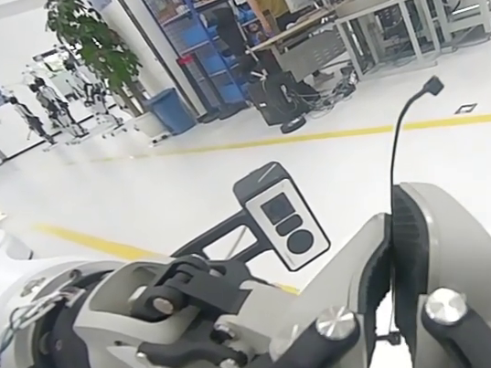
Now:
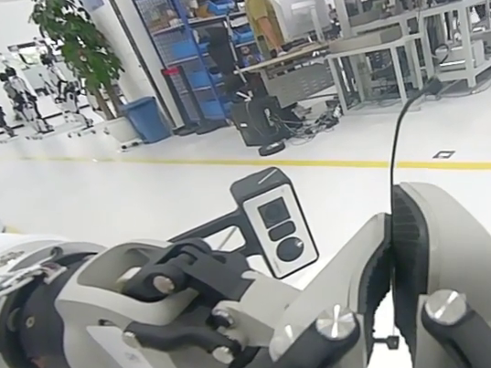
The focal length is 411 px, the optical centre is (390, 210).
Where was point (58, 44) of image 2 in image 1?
[77, 48]
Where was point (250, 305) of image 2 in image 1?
[248, 317]
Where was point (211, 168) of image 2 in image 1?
[239, 151]
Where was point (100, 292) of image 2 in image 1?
[109, 316]
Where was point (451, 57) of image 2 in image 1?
[463, 2]
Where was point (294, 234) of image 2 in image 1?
[302, 226]
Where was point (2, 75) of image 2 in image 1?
[32, 86]
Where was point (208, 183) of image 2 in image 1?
[237, 166]
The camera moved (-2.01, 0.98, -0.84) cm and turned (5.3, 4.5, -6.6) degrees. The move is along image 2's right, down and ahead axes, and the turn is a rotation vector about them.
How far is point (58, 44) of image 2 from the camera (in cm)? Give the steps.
In image 1: (77, 48)
Lens distortion: small
Without the rotation = (77, 48) rotated by (-5.3, -4.5, 6.6) degrees = (55, 45)
Parallax in x = 55 - 58 = -3 px, too small to triangulate
Depth by eye ~ 427.3 cm
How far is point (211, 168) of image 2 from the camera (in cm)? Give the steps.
In image 1: (239, 151)
Lens distortion: small
Without the rotation = (239, 151) rotated by (-5.3, -4.5, 6.6) degrees = (209, 169)
Parallax in x = 209 - 211 = -2 px, too small to triangulate
Depth by eye ~ 356.4 cm
